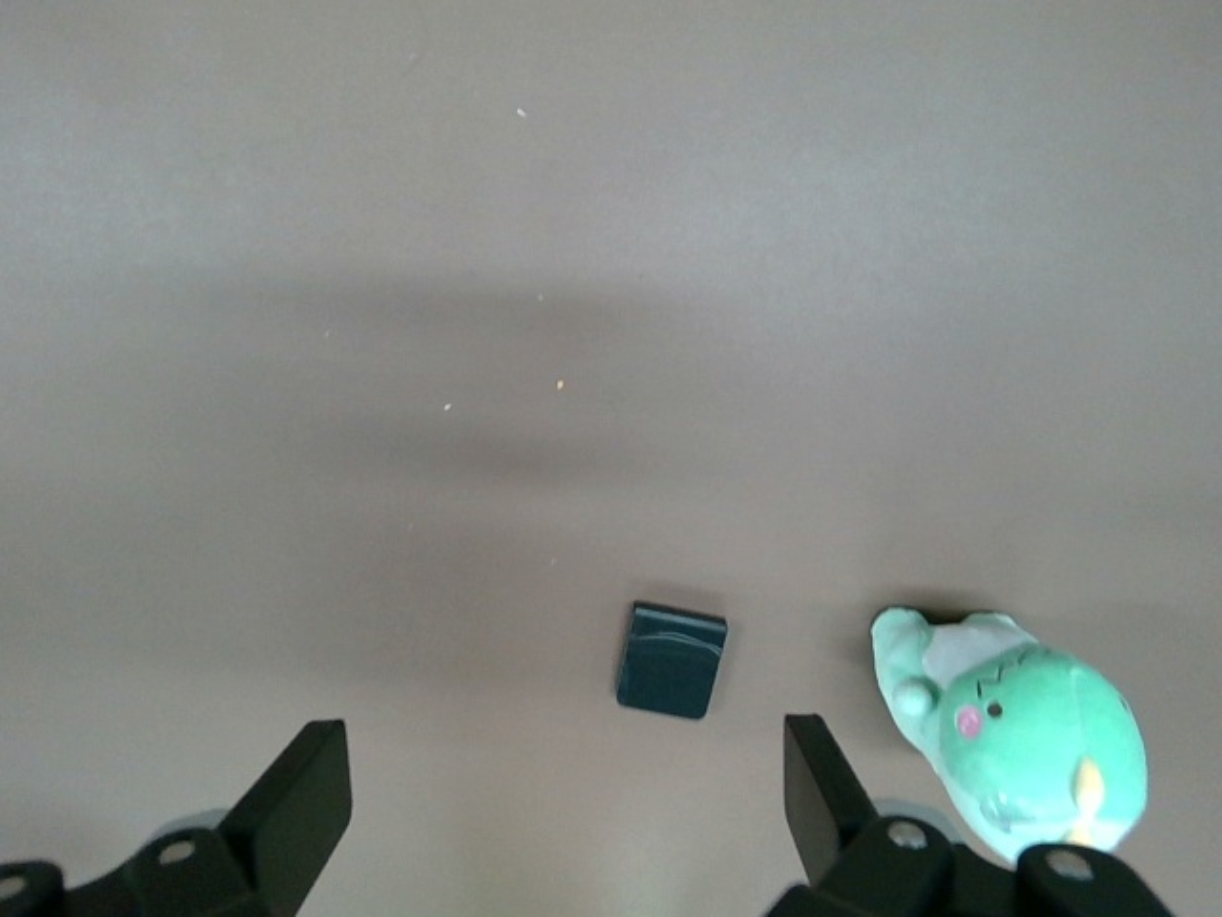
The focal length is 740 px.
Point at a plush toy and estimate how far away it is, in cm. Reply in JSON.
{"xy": [1022, 736], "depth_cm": 38.8}
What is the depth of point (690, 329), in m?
0.506
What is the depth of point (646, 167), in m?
0.481
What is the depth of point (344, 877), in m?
0.646
